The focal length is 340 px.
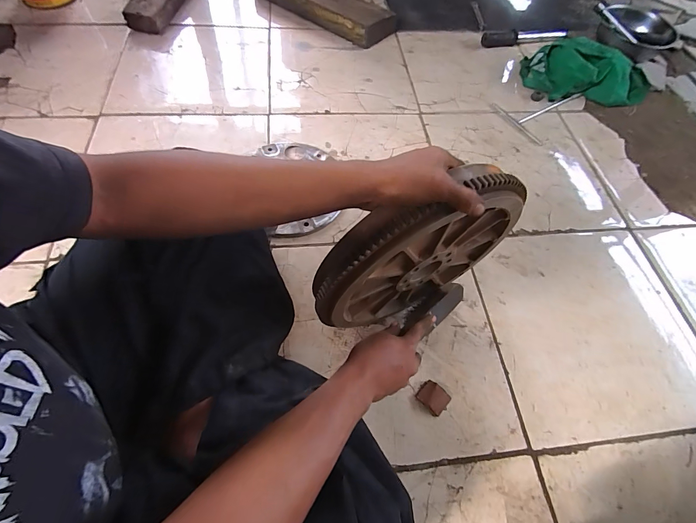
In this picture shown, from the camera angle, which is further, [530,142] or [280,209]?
[530,142]

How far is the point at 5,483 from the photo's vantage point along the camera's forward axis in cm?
24.8

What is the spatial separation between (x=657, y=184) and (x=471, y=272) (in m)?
0.578

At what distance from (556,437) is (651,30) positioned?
4.292 ft

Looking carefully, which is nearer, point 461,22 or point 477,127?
point 477,127

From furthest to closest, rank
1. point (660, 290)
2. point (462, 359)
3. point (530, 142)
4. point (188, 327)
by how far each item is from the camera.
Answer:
point (530, 142) > point (660, 290) > point (462, 359) > point (188, 327)

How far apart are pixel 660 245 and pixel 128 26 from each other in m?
1.490

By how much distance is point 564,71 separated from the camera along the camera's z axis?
945mm

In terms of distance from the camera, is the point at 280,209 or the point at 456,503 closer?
the point at 280,209

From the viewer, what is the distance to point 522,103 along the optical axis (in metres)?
0.962

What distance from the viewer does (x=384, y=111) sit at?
0.922 metres

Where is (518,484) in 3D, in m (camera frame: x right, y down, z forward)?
(0.256, 0.335, 0.501)

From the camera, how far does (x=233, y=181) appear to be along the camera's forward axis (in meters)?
0.313

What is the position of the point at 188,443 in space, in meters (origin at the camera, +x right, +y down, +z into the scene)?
(-0.195, 0.222, 0.409)

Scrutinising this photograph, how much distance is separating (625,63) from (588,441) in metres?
0.992

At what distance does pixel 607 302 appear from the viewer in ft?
2.163

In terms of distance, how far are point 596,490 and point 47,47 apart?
1540mm

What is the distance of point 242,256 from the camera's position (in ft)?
1.572

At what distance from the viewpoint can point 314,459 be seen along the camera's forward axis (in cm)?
30.8

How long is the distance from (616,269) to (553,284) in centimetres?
15.7

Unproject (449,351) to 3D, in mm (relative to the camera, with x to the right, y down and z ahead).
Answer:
(179, 159, 594)

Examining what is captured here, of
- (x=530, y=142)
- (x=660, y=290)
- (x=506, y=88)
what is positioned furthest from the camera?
(x=506, y=88)

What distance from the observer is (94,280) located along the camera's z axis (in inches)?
15.98
